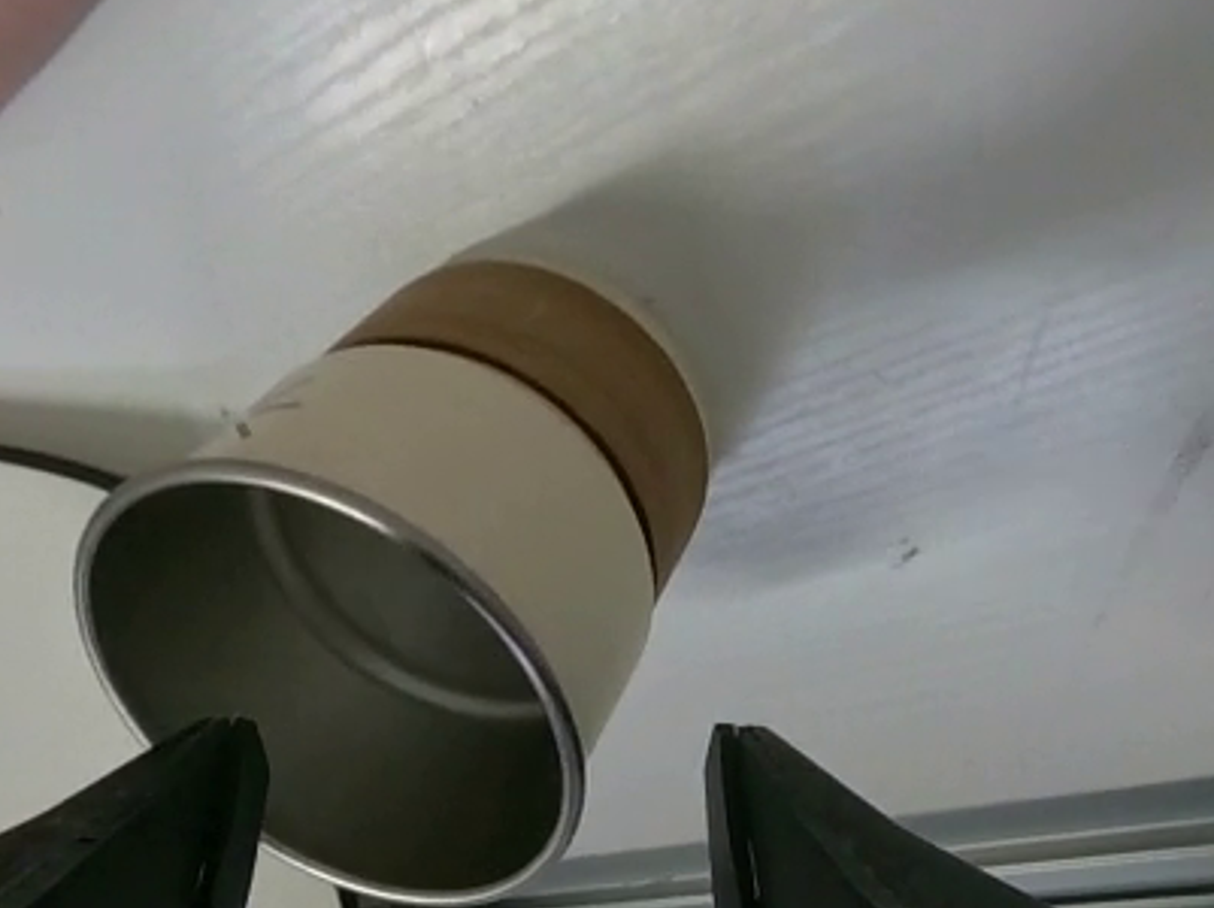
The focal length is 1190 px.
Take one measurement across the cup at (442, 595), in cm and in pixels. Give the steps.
Physical size ≈ 7.1 cm
Opposite edges: (288, 377), (582, 795)
Size in pixels = √((582 - 288)² + (795 - 377)²) = 511 px
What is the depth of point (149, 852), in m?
0.115
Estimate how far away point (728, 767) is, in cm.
14.4
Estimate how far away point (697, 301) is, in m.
0.194
